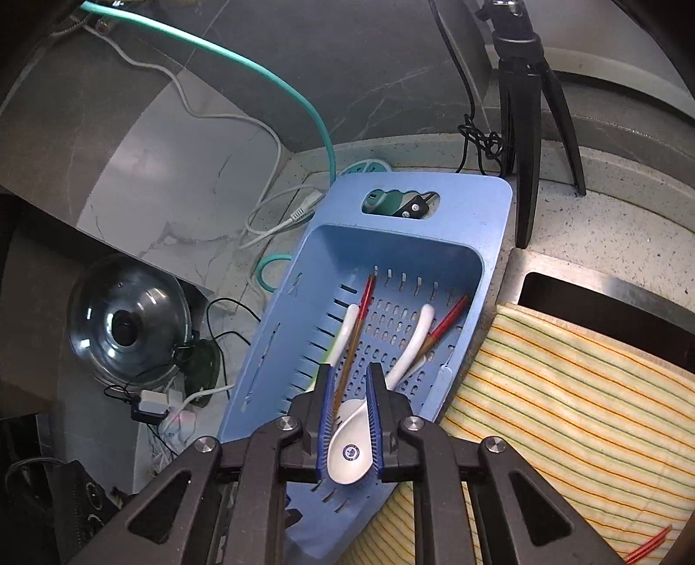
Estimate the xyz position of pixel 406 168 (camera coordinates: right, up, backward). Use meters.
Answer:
(0.075, 0.176, -0.318)

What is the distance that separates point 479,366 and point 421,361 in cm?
6.2

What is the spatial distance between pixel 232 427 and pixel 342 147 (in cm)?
39.4

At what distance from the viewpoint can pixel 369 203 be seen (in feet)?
0.730

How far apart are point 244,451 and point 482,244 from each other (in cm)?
16.4

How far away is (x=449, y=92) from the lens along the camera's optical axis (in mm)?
188

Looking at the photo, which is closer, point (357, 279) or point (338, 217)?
point (338, 217)

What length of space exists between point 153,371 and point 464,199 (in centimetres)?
61.2

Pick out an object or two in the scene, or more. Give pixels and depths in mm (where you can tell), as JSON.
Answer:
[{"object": "glass pot lid", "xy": [126, 321]}, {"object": "tripod", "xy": [526, 130], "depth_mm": 120}]

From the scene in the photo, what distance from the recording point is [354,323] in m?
0.269

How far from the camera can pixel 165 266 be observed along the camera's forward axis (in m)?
0.341

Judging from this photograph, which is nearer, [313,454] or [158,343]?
[313,454]

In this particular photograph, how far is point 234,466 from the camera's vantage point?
0.209 feet

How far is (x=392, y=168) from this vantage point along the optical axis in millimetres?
330

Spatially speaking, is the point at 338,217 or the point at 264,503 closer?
the point at 264,503

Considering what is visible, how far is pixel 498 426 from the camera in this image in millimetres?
148

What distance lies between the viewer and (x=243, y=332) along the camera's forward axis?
0.404 metres

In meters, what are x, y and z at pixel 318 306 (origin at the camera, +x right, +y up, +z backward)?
(-0.033, -0.005, -0.281)
